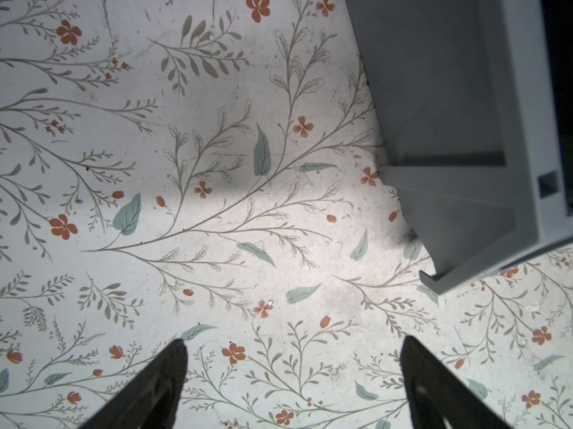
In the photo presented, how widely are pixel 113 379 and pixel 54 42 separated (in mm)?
247

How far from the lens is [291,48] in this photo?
16.9 cm

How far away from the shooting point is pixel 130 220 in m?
0.186

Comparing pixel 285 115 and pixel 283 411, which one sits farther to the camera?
pixel 283 411

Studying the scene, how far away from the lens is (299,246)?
0.194 metres

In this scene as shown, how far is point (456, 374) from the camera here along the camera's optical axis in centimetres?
22.1

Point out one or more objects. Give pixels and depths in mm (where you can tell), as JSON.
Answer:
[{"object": "floral mat", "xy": [206, 222], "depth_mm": 189}, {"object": "bin", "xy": [467, 111]}]

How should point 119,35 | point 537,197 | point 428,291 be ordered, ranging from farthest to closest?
point 428,291 > point 119,35 > point 537,197

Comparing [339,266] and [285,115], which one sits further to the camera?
[339,266]

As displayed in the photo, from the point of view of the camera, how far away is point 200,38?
166mm

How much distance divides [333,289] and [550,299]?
7.72 inches

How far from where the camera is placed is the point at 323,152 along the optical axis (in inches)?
7.17

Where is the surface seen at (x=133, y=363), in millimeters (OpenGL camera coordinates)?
(-130, -119, -208)

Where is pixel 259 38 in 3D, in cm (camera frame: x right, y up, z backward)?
(-1.9, 11.4, -16.7)

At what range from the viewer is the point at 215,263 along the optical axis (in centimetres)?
19.5

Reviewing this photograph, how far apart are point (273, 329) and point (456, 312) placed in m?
0.161

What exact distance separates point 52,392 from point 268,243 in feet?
0.735

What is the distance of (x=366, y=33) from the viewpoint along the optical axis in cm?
15.3
